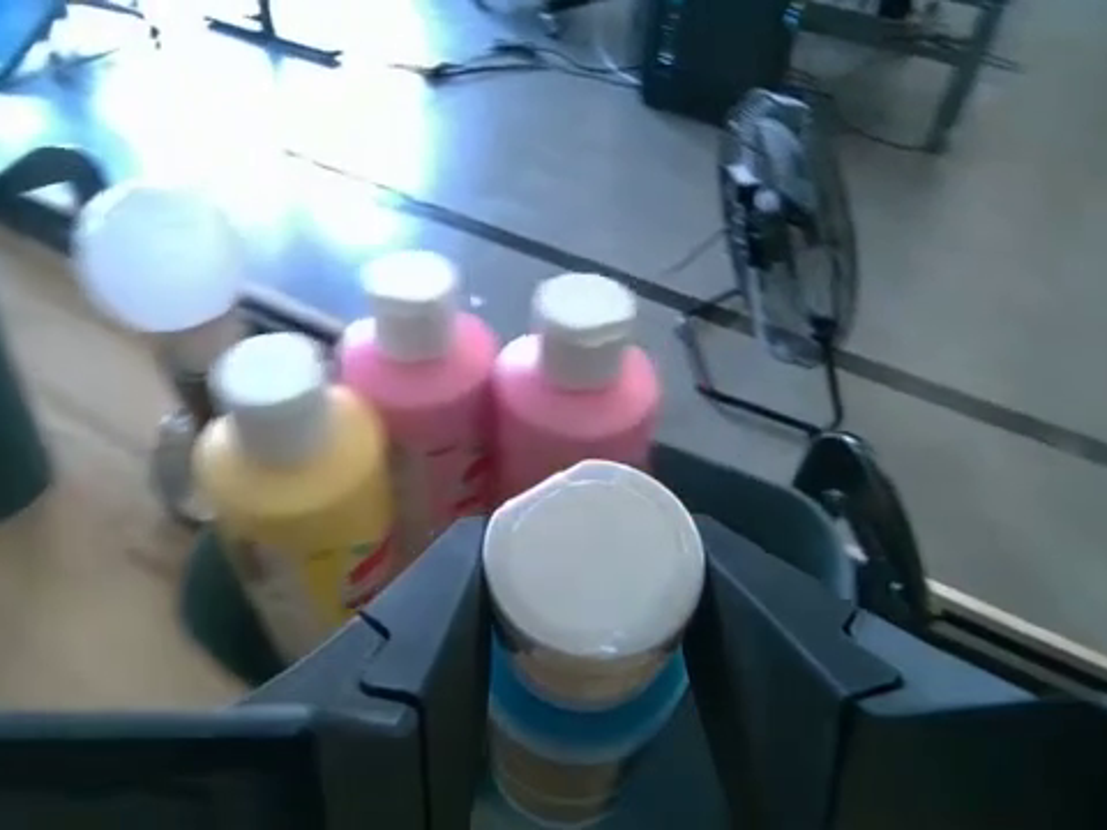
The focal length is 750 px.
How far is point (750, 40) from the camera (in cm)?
241.4
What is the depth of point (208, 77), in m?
2.724
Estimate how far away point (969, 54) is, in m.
2.474
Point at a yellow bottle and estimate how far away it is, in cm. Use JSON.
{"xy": [298, 499], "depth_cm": 18.9}
